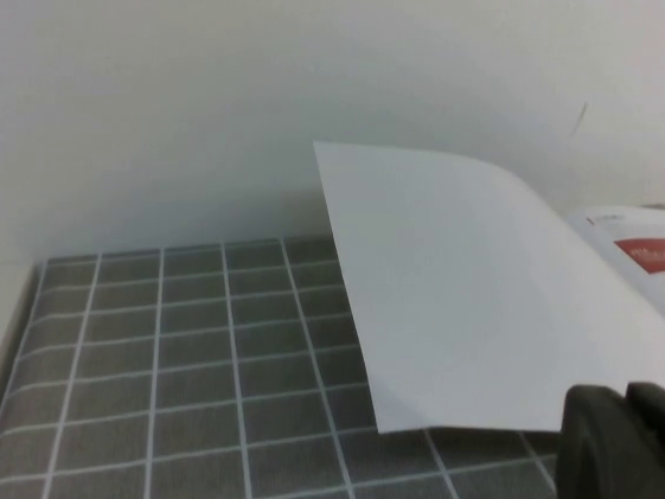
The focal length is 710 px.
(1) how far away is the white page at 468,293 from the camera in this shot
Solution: It's 39.5 cm away.
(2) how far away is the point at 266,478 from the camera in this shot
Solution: It's 35.8 cm away.
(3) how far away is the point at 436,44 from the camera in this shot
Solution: It's 52.0 cm away.
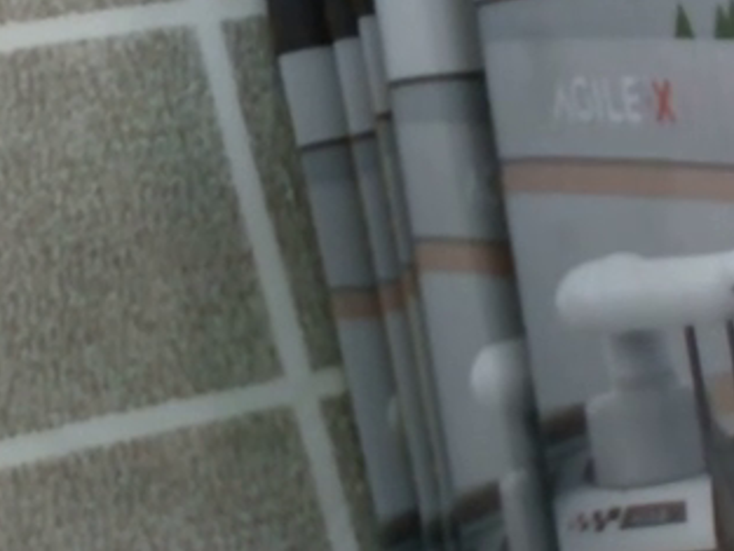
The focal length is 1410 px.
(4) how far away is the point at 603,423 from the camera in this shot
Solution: It's 12.7 cm away.
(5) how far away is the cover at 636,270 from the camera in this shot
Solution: It's 13.0 cm away.
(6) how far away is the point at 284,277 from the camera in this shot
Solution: It's 14.7 cm away.
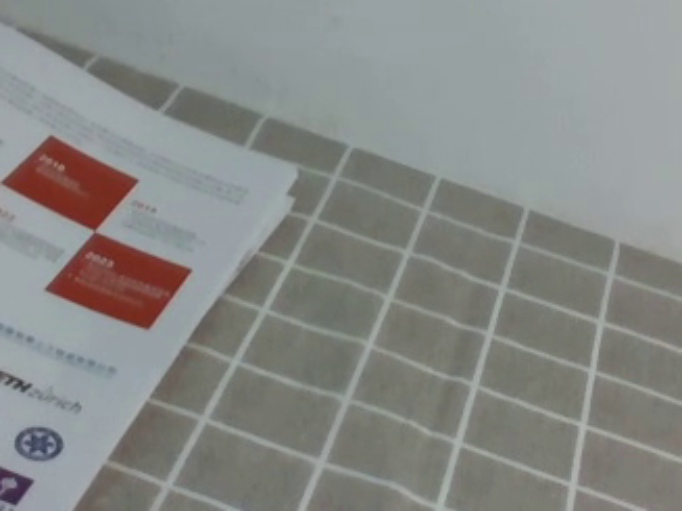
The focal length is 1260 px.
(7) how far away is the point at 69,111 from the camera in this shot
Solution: It's 58.1 cm away.
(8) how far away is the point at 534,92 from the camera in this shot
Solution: It's 60.6 cm away.
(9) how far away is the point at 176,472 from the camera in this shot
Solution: It's 44.1 cm away.
